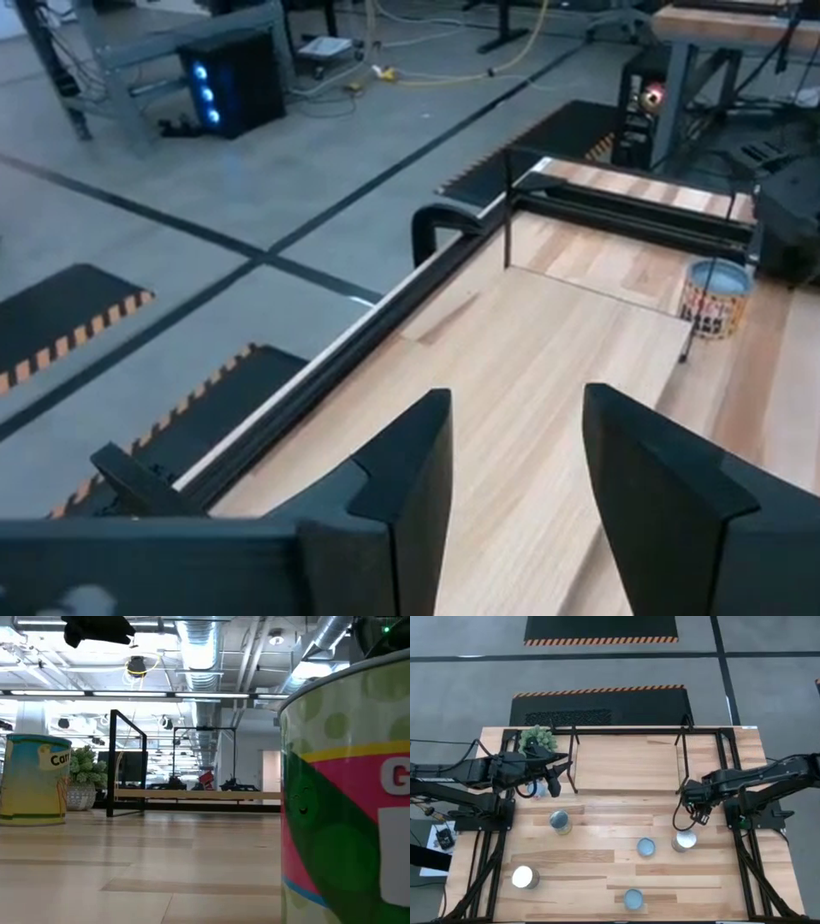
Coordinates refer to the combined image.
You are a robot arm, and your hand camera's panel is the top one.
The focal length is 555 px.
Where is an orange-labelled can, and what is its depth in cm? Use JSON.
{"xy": [712, 300], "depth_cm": 54.6}
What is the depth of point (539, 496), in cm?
38.9
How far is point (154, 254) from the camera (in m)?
2.29
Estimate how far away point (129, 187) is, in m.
2.78
